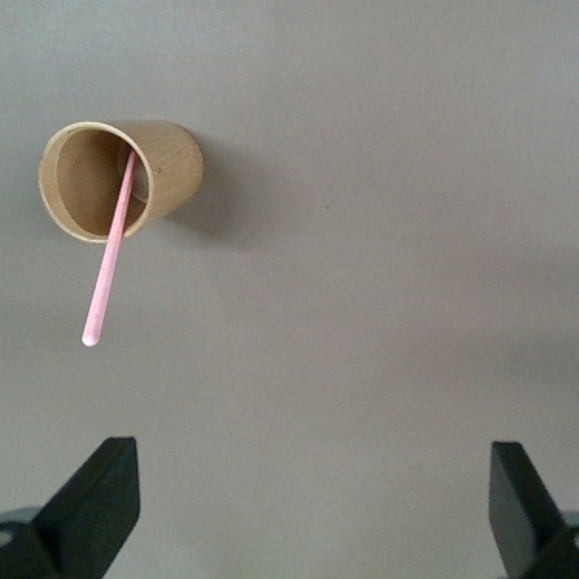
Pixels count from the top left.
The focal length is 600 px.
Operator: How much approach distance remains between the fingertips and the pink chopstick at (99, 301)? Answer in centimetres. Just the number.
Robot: 20.2
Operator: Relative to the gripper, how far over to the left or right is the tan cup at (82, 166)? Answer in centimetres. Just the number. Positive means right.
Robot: -19.5
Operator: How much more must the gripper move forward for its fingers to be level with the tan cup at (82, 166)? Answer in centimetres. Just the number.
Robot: 29.7
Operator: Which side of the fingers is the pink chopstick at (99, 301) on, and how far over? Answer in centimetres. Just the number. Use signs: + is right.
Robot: -14.6
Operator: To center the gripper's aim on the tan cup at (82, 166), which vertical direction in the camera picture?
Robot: up
